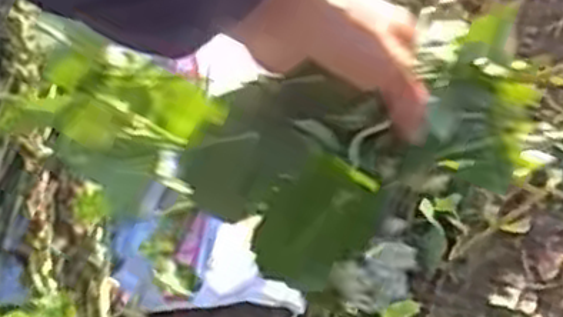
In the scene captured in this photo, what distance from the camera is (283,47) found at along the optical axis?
0.505 m

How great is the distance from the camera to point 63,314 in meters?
1.244

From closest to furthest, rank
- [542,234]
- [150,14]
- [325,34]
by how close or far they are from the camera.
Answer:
[150,14] < [325,34] < [542,234]

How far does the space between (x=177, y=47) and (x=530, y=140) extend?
1.165 metres

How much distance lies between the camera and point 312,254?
1.718 ft

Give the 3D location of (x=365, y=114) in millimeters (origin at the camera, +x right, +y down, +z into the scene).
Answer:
(42, -22, 502)

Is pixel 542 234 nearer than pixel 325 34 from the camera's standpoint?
No

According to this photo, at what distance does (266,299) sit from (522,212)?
39.1 centimetres

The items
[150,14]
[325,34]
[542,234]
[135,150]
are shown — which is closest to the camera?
[150,14]

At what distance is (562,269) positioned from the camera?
4.576 ft

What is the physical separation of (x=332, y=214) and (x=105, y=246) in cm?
85.8

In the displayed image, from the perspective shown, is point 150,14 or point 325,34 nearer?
point 150,14

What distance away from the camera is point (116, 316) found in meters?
1.297

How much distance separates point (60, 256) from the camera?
51.49 inches

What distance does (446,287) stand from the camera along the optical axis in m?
1.400

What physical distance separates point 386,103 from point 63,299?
838mm

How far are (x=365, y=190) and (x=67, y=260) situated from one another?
0.866m

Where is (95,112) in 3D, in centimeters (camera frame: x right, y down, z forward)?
(-11.9, -3.0, 64.2)

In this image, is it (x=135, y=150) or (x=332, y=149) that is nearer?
(x=332, y=149)

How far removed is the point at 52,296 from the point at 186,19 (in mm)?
882

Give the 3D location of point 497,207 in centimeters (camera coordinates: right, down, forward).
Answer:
(31.2, 7.1, 146.0)

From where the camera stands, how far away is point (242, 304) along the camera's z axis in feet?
4.459

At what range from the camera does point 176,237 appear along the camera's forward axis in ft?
4.361
